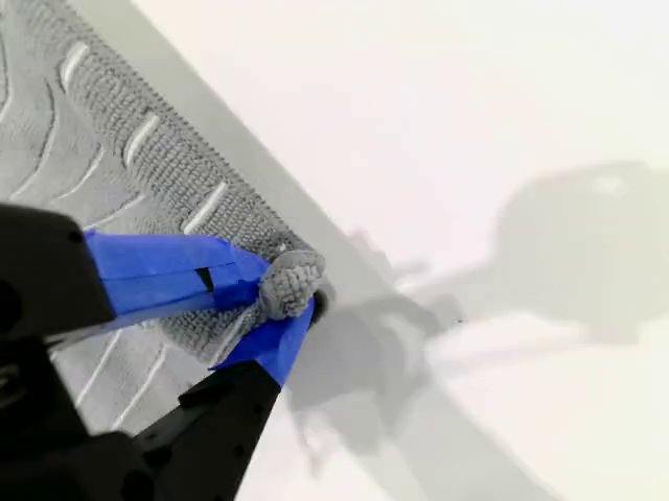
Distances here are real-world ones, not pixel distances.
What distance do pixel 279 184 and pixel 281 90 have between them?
0.033 meters

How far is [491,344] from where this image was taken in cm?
17.0

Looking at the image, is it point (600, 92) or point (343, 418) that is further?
point (343, 418)

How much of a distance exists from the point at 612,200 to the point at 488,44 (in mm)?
58

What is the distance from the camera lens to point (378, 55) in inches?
5.79

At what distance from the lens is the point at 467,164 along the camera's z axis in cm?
14.9

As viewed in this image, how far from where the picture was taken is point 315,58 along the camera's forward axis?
0.507 ft

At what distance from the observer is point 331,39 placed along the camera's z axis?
0.494ft

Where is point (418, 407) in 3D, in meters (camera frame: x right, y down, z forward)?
(0.032, 0.064, 0.192)

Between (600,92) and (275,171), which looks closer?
(600,92)

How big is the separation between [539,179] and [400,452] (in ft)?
0.421

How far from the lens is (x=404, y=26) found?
141mm

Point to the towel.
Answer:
(63, 137)

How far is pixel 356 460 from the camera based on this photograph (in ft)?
0.705

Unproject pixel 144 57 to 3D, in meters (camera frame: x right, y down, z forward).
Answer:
(-0.072, -0.071, 0.176)

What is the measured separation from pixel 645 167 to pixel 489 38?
5.7 cm

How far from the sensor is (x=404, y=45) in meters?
0.143

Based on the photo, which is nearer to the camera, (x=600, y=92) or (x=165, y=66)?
(x=600, y=92)
